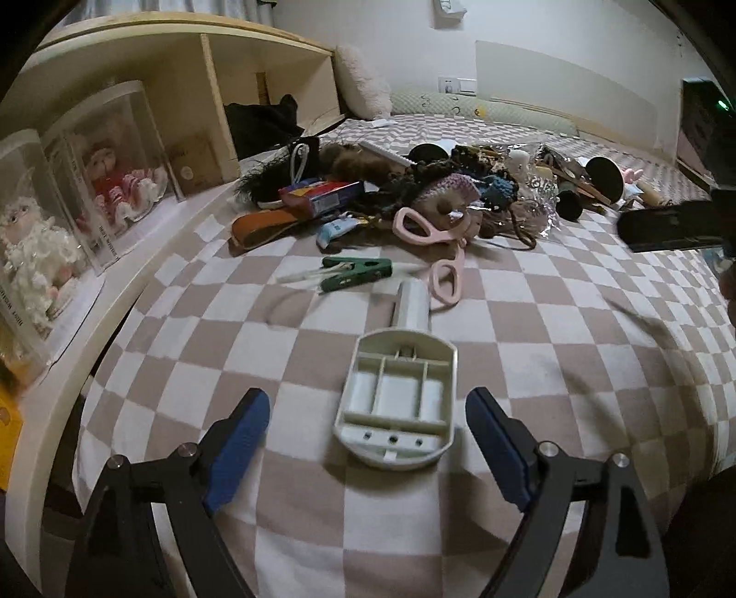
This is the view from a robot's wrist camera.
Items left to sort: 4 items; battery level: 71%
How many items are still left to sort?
There are 4 items left to sort.

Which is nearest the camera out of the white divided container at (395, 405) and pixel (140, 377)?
the white divided container at (395, 405)

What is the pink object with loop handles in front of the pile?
A pair of scissors

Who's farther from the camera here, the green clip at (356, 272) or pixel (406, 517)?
the green clip at (356, 272)

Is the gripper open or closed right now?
It is open.

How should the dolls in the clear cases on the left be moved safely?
Hold each case gently around its sides and keep it upright so the doll isn't shaken.

